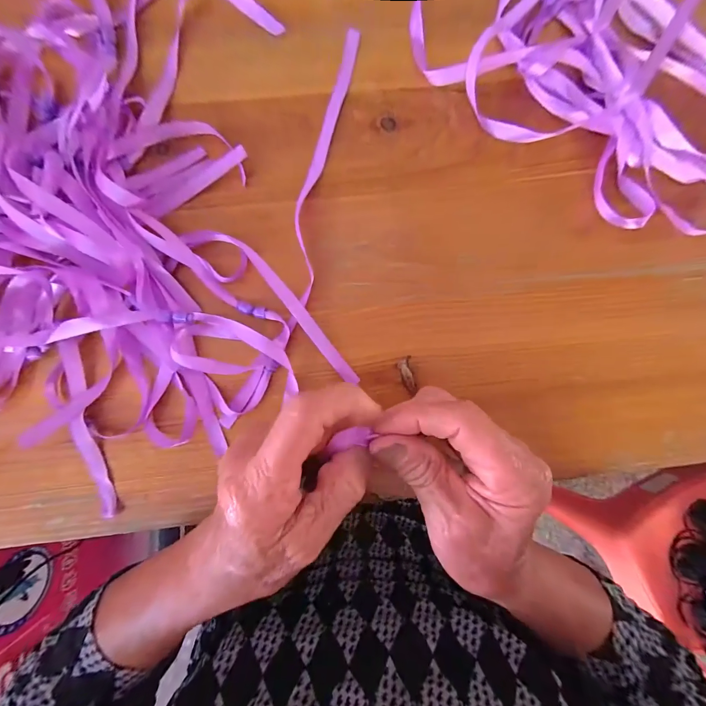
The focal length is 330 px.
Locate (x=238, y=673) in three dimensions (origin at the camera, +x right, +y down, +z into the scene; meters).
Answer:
(-0.068, 0.189, 0.194)

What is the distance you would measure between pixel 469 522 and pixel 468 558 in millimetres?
22

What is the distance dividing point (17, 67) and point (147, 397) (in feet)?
0.814

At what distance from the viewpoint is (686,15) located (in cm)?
24.4

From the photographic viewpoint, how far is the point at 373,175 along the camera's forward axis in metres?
0.240

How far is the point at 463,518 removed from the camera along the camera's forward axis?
149 mm

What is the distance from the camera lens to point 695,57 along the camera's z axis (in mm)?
243

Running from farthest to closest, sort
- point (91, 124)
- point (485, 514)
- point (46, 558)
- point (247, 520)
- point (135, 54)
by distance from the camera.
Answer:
1. point (46, 558)
2. point (135, 54)
3. point (91, 124)
4. point (485, 514)
5. point (247, 520)

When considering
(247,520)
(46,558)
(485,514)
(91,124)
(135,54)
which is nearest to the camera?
(247,520)

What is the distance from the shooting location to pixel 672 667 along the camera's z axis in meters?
0.210

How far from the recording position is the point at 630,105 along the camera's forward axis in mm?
228

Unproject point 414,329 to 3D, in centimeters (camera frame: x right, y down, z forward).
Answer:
(4.5, -1.8, 23.7)

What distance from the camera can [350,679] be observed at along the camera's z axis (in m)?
0.186

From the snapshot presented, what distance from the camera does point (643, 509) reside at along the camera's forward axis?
0.678 metres

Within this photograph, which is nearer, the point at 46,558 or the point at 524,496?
the point at 524,496

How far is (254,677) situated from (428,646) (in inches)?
4.07

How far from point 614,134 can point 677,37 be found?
10.0 centimetres

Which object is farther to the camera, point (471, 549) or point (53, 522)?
point (53, 522)

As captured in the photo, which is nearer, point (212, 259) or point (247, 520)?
point (247, 520)

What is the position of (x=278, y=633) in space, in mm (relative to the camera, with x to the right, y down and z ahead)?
(-49, 182, 213)

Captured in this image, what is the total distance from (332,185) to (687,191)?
0.265 m

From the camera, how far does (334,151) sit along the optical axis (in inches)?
9.41

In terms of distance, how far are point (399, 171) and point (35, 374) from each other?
294 millimetres
